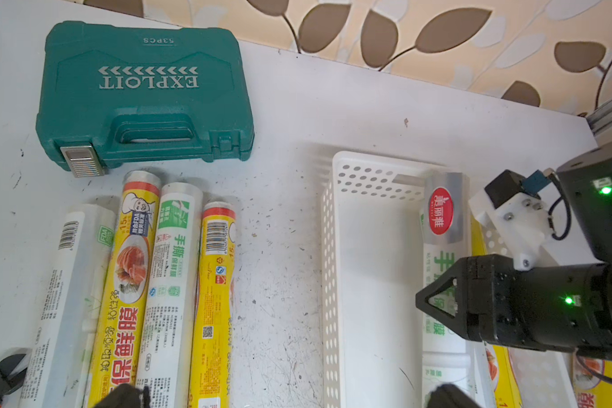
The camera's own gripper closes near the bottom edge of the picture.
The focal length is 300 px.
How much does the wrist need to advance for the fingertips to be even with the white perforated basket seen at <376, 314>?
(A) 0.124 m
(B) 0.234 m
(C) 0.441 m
B
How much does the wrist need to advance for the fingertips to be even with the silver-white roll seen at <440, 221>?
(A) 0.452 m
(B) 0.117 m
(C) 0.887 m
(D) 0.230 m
D
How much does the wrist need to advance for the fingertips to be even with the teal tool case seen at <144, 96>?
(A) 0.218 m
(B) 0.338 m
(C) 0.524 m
B
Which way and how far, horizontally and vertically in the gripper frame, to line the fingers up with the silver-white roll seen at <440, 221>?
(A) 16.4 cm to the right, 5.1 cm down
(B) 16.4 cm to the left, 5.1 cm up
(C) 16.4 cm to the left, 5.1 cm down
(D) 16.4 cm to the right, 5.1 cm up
A
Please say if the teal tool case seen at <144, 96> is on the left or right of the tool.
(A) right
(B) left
B
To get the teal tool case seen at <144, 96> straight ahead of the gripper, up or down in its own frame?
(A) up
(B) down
A
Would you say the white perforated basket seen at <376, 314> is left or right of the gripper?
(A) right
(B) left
A
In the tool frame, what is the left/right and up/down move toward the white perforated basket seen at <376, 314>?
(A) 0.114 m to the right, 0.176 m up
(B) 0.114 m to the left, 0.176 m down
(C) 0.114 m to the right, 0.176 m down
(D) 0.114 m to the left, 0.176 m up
C
